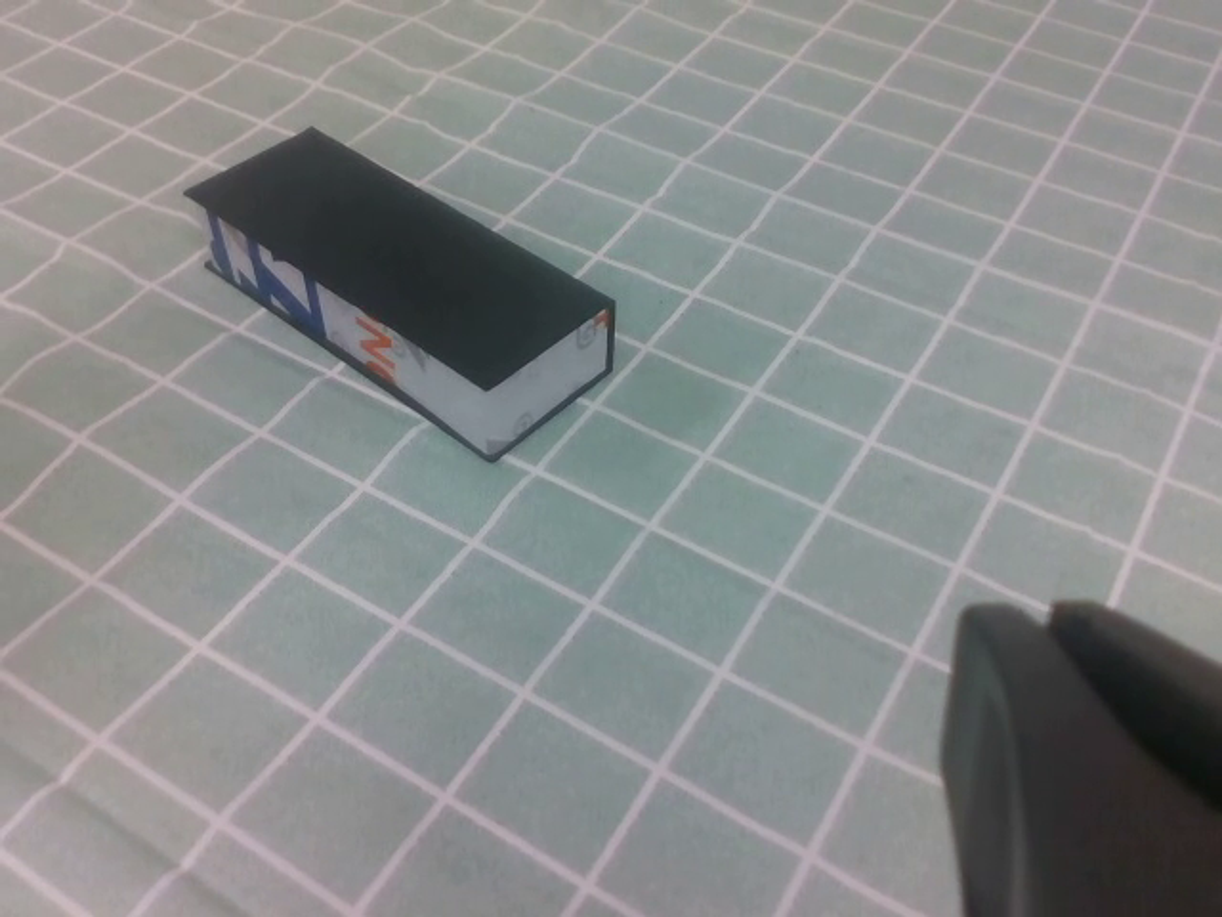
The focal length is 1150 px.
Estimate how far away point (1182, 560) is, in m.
0.40
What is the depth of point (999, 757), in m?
0.10
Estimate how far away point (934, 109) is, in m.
0.60
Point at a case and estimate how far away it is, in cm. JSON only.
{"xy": [401, 287], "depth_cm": 43.4}
